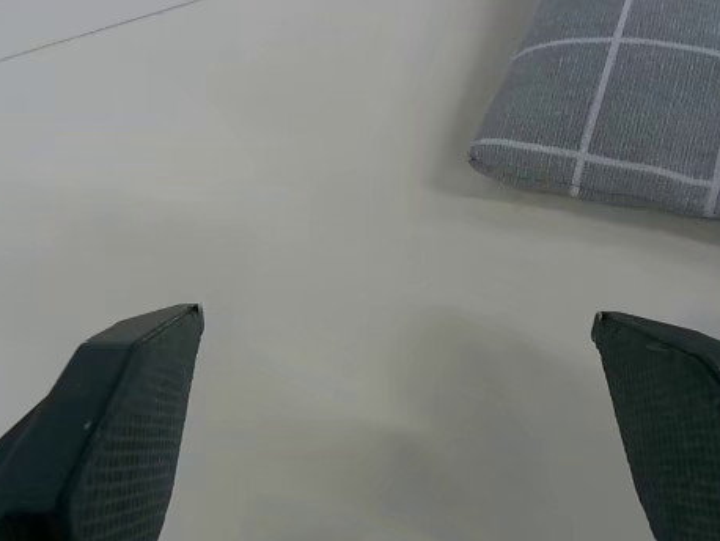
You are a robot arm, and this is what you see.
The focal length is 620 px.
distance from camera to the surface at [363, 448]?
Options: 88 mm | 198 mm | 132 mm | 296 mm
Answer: 132 mm
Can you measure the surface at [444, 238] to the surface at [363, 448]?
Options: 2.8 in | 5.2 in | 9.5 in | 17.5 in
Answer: 2.8 in
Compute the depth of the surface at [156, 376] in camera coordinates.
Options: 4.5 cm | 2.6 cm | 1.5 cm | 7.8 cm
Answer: 7.8 cm
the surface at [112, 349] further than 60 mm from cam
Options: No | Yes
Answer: Yes
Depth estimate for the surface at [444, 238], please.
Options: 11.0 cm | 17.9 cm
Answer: 17.9 cm
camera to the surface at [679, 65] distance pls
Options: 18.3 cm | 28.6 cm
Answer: 18.3 cm
